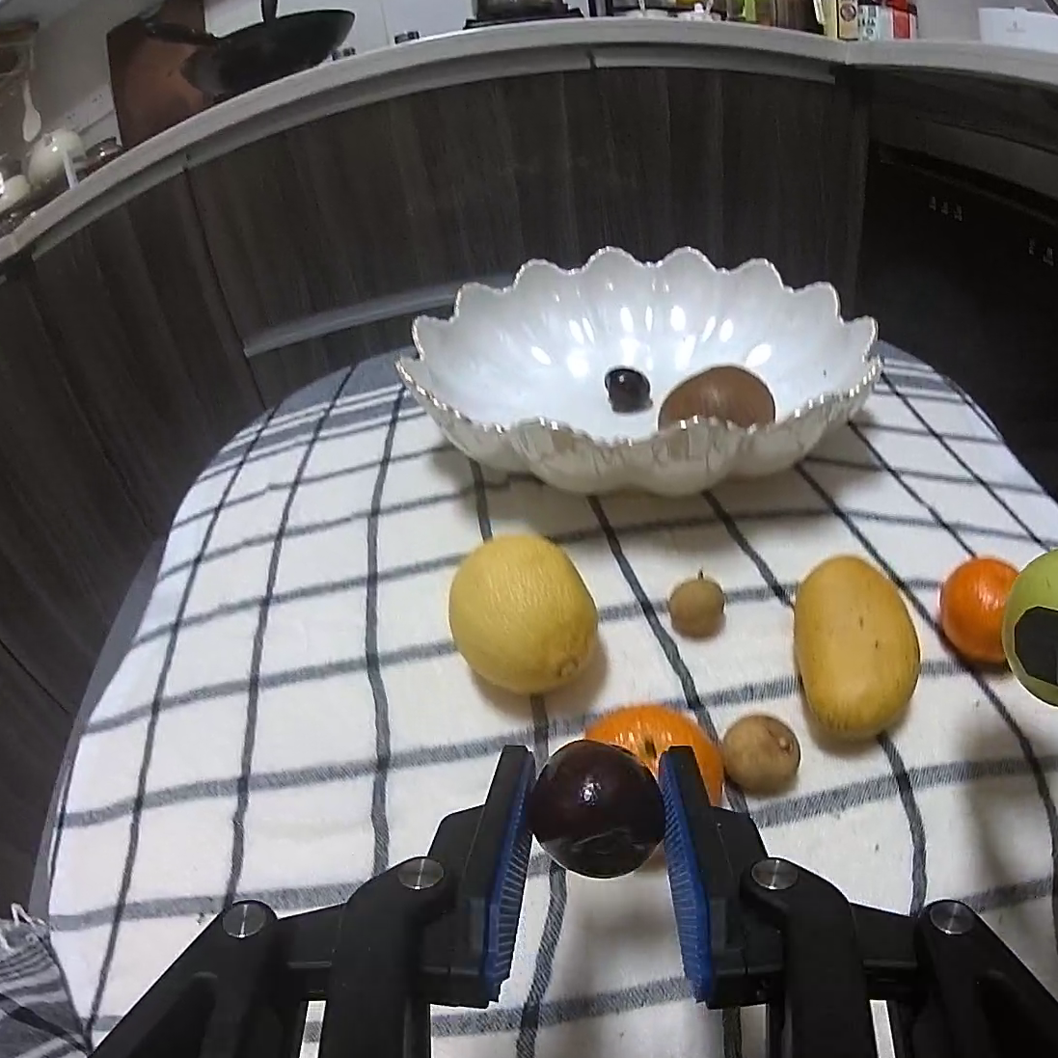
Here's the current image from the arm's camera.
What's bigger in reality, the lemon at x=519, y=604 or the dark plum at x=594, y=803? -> lemon
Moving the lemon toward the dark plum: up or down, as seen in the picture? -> down
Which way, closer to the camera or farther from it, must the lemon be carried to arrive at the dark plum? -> closer
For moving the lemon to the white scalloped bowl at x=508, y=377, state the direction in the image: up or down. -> up
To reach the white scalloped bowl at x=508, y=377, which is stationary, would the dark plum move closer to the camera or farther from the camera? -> farther
